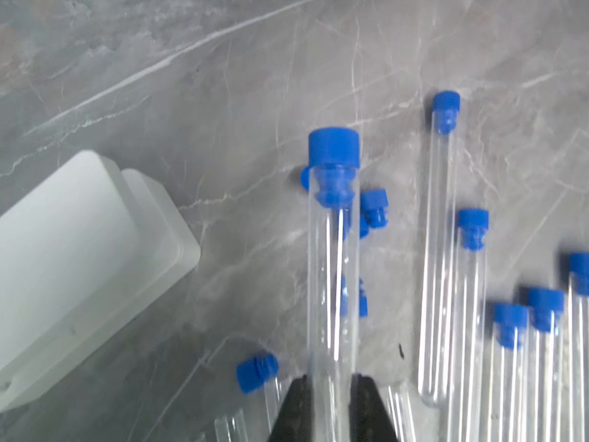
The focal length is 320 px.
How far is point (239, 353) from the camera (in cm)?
18.9
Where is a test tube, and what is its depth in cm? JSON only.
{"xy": [445, 147], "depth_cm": 19.5}
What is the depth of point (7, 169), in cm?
23.8
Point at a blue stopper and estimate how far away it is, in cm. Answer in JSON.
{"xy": [471, 217], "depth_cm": 17.3}
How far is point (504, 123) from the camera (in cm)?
19.3
